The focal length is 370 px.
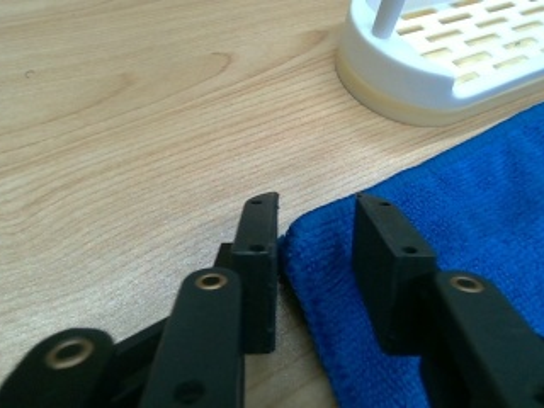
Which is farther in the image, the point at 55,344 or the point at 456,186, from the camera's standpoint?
the point at 456,186

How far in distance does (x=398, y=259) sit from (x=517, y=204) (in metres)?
0.086

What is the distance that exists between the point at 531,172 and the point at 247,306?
0.126 meters

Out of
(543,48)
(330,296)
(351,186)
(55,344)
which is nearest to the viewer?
(55,344)

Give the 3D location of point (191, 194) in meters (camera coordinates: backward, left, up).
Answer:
(-0.123, 0.027, 0.003)

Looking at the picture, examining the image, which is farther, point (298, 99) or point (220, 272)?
point (298, 99)

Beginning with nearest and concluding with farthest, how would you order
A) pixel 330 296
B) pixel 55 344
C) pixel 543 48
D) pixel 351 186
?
pixel 55 344
pixel 330 296
pixel 351 186
pixel 543 48

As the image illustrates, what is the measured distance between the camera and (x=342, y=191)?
12.9 centimetres

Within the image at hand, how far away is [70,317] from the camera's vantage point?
0.100 m

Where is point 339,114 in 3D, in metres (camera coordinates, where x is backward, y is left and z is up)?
(-0.149, -0.027, 0.036)

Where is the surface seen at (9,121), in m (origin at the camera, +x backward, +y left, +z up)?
(-0.131, 0.092, 0.029)

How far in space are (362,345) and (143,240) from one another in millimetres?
69

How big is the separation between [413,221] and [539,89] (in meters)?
0.117

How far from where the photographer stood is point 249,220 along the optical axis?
0.286 feet

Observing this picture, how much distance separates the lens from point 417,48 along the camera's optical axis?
15.7 cm

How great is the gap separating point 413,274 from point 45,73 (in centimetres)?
15.1

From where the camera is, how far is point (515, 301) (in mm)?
94

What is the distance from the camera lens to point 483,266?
0.100 m

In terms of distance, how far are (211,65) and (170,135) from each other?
4.2 centimetres

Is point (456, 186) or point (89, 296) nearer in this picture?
point (89, 296)

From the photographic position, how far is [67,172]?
0.402 ft

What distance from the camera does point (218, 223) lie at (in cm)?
11.8

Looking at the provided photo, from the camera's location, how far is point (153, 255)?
0.111 m
